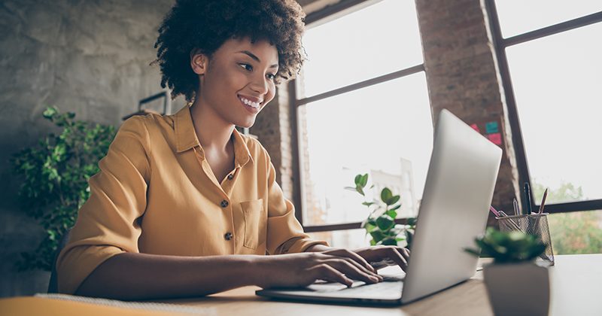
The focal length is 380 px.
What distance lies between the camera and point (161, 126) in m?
1.20

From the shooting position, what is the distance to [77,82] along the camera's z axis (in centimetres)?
400

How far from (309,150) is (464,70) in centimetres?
178

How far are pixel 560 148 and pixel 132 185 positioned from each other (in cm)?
301

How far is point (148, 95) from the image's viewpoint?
15.0 ft

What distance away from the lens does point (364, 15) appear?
3.97 meters

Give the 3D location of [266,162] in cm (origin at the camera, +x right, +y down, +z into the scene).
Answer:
(-13, 2, 148)

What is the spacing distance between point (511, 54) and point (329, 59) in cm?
179

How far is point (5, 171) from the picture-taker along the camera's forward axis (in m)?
3.44

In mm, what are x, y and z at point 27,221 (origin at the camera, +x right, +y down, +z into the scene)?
(-2488, 578, 3498)

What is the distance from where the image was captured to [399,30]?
3.72m

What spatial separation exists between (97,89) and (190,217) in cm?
370

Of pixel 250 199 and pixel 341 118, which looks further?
pixel 341 118

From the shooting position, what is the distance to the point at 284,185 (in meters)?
4.02

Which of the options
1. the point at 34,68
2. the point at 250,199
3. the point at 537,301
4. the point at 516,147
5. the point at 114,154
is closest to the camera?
the point at 537,301

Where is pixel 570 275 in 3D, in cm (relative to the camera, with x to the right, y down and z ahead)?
(56, 25, 81)

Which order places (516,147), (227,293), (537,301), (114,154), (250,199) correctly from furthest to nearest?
(516,147) > (250,199) > (114,154) > (227,293) > (537,301)

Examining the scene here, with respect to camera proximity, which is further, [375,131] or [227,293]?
[375,131]

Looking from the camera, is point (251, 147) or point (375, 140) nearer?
point (251, 147)

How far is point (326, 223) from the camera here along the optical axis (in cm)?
388

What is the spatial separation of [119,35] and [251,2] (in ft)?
11.7

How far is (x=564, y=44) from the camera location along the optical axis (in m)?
2.91

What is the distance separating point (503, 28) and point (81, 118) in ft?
13.3
